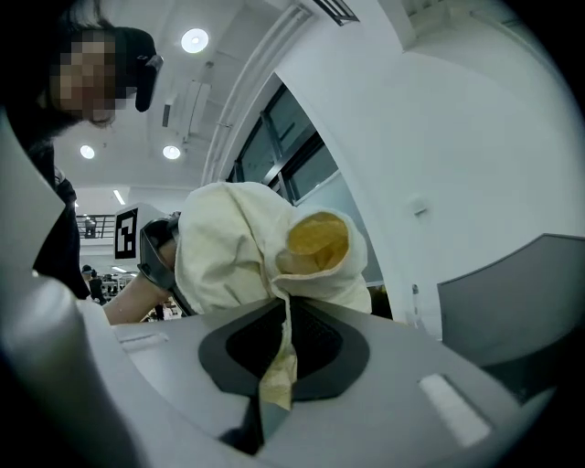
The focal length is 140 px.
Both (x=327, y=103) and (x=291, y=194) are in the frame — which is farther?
(x=291, y=194)

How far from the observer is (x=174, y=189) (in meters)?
3.749

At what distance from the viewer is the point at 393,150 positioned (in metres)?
0.718

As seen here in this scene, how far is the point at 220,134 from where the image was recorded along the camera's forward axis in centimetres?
290.1

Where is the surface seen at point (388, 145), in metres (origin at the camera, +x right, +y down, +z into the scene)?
(0.667, -0.576, 0.739)

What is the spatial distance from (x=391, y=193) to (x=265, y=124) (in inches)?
108.48

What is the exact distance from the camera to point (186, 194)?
4.014 meters

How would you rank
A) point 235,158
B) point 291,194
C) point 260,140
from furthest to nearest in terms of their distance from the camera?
point 235,158 → point 260,140 → point 291,194

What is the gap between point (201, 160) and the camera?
3.620 m

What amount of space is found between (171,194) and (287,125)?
421.3 centimetres

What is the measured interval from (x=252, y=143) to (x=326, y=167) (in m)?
2.402

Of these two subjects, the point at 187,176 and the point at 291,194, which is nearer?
the point at 291,194

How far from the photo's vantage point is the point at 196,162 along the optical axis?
3595 mm

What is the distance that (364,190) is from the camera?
90.6cm

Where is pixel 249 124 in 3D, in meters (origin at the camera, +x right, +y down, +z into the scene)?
(-0.979, -2.507, 2.745)

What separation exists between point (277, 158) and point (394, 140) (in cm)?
179.1

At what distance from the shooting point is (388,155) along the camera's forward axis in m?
0.748

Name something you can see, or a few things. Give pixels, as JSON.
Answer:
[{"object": "cloth", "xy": [242, 250]}]
